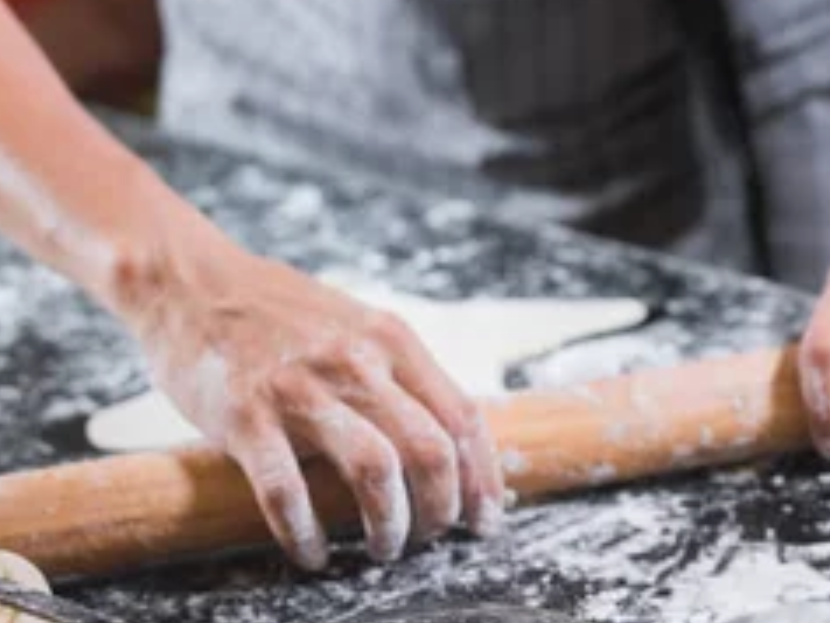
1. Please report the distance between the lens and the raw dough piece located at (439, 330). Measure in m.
1.269 m
